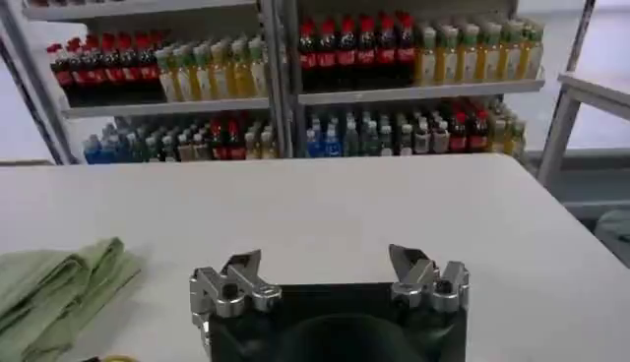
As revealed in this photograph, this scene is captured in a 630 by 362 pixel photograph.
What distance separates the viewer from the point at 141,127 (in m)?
1.425

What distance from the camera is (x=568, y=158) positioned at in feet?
6.485

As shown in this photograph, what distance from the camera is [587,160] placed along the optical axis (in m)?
1.982

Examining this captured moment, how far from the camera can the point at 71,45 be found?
1.249 meters

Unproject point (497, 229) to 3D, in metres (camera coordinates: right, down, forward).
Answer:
(0.211, 0.051, 0.371)

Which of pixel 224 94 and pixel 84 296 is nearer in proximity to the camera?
pixel 84 296

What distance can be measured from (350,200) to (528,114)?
1.739 m

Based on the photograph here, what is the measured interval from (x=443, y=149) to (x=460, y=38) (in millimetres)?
400

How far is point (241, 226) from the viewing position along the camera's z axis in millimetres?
414

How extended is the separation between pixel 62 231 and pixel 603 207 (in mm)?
1594

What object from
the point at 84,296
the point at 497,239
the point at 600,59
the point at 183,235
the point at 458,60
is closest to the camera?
the point at 84,296

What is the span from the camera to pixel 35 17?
3.824ft

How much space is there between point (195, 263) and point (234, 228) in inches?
2.64

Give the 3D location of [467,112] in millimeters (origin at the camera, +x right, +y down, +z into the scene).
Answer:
(599, -292, 1271)

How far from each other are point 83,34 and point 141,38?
82.2cm

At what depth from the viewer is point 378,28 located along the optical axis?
1147 millimetres

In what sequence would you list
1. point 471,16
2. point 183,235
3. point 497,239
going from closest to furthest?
point 497,239, point 183,235, point 471,16

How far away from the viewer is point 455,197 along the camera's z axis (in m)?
0.435

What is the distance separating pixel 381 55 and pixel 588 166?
5.700ft

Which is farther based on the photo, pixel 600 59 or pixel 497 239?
pixel 600 59

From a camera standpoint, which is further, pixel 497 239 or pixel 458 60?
pixel 458 60

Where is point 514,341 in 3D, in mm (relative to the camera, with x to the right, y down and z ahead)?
(159, 125, 255)

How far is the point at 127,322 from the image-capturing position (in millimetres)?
298
